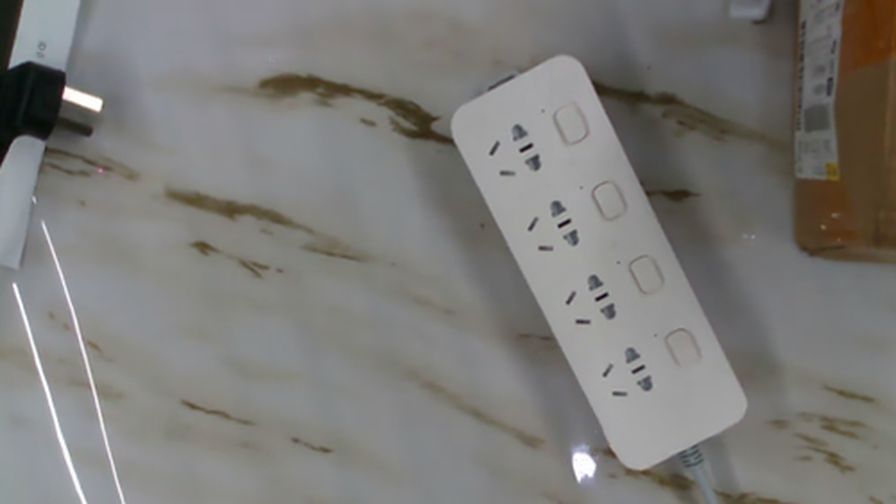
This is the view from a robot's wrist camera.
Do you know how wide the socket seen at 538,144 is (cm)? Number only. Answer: 7.2
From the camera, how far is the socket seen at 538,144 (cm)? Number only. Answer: 40.4
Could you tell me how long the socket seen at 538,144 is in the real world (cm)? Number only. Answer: 20.8
